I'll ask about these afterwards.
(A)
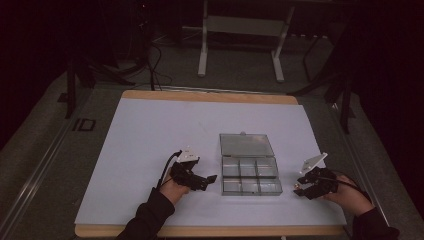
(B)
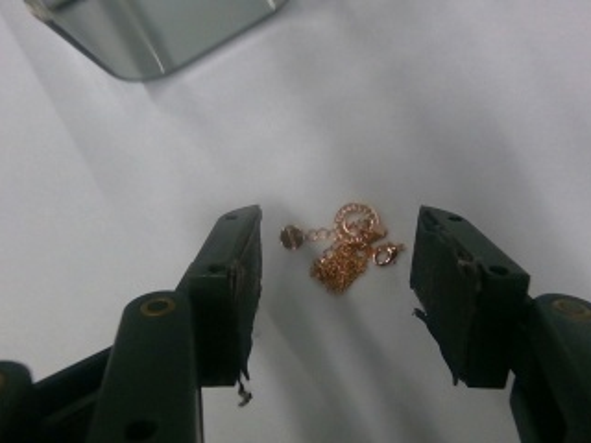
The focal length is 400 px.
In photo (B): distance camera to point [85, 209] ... 4.8 inches.
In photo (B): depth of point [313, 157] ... 4.8 inches.
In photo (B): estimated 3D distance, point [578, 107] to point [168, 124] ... 5.0 inches.
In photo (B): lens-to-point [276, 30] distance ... 4.8 inches.
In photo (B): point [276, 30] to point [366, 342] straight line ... 3.9 inches.
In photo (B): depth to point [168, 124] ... 4.8 inches.
